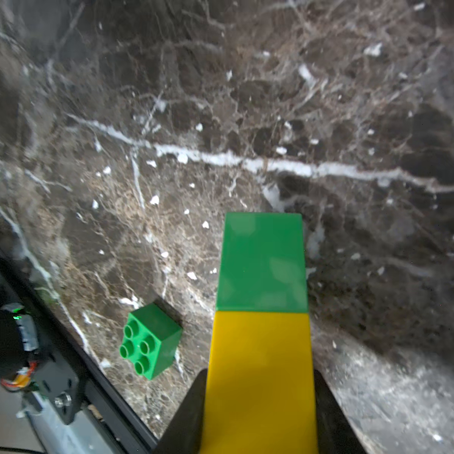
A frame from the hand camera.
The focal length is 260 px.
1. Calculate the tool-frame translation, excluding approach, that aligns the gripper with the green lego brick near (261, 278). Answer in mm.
Right 1 millimetre, up 33 millimetres.
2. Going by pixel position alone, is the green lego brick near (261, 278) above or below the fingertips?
In the shot, the green lego brick near (261, 278) is above the fingertips.
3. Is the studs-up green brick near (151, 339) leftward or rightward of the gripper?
Left.
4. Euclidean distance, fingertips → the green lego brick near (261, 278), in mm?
36 millimetres.
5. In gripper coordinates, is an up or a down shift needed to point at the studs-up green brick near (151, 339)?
Down.
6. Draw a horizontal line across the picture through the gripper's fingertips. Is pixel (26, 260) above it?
Yes.
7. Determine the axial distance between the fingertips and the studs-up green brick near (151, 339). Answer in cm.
5.4 centimetres.
